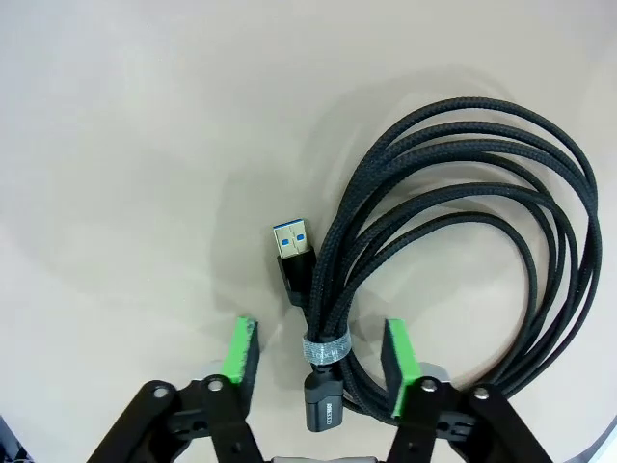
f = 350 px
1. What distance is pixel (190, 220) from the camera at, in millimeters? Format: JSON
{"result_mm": 131}
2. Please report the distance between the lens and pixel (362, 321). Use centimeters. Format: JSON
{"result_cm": 15.4}
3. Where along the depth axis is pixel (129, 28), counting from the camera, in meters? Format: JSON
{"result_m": 0.102}
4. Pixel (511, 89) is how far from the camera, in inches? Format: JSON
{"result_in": 4.7}
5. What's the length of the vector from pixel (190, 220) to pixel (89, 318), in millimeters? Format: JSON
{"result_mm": 78}
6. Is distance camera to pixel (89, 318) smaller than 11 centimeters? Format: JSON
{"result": false}
